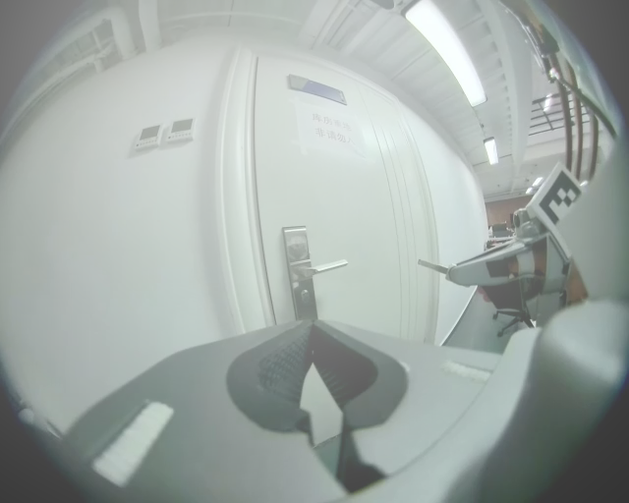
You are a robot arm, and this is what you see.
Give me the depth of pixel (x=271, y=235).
0.380 metres
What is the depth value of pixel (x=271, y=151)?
0.375 metres
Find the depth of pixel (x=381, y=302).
0.545 metres
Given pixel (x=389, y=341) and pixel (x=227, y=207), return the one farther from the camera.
pixel (x=227, y=207)
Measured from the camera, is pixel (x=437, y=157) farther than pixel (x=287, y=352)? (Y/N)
Y
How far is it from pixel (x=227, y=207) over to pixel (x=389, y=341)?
0.389 metres
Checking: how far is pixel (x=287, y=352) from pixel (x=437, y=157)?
1.585 metres
